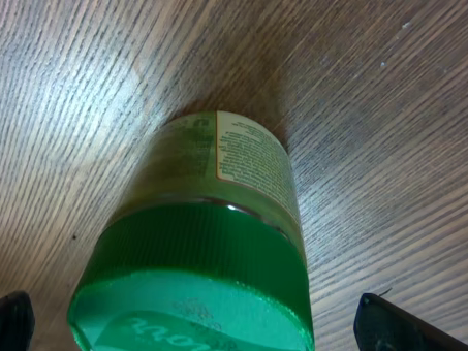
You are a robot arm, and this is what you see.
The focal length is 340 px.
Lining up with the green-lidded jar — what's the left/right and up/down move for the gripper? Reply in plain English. 0.0 centimeters left and 1.6 centimeters up to line up with the green-lidded jar.
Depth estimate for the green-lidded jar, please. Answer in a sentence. I'd estimate 7.5 centimeters.
